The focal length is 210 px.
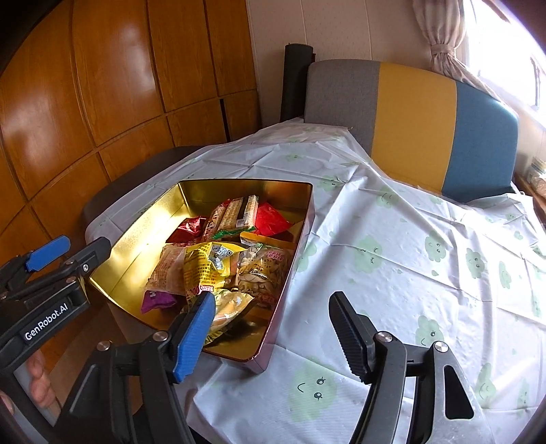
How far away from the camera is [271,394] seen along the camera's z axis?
15.7 centimetres

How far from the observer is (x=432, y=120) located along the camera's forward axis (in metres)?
0.58

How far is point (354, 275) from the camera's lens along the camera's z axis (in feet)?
0.81

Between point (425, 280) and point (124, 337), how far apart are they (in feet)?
1.39

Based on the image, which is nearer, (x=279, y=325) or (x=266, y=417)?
(x=266, y=417)

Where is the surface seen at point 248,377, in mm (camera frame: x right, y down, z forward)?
(-23, 136, 172)

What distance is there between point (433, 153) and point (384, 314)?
2.828 ft

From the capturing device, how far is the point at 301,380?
164 mm

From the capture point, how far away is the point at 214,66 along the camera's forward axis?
889mm

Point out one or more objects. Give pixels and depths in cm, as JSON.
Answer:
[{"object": "pale packet", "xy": [232, 307], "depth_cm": 18.4}]

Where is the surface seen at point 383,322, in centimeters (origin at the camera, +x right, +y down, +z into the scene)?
(12.6, 9.4, 19.7)

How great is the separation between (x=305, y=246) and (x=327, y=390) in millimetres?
192

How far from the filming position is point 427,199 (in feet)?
1.16

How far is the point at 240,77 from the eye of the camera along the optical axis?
1.08 metres

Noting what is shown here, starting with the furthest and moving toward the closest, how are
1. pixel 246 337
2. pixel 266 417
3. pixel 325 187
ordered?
pixel 325 187
pixel 246 337
pixel 266 417

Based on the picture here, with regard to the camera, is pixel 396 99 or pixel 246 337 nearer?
pixel 246 337

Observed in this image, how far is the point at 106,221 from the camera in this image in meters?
0.43

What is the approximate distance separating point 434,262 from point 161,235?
0.47 metres
